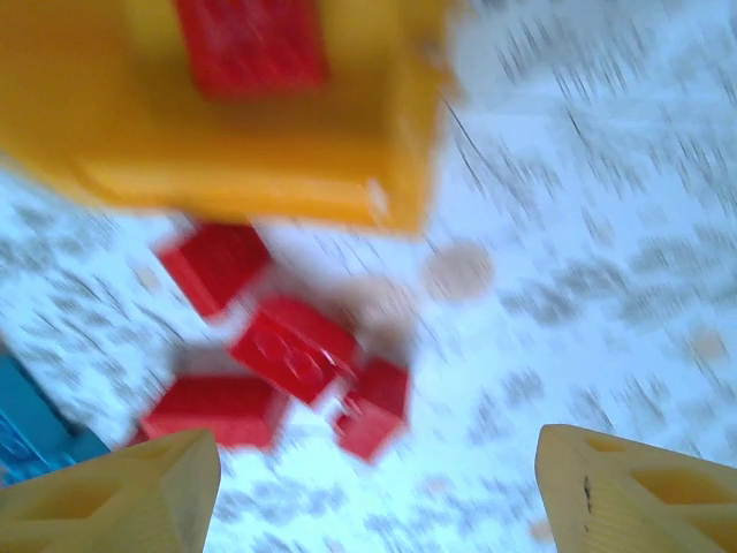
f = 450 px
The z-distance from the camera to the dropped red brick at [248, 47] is 0.136 m.
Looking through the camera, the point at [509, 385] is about 0.206 m away.
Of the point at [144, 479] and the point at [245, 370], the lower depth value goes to the point at [144, 479].
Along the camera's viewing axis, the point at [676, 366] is 0.188 m out.
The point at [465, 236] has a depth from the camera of 0.177 m.
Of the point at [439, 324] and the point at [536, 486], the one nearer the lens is the point at [439, 324].
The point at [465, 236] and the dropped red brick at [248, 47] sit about 0.101 m from each other.
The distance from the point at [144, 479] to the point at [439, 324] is 0.143 m.
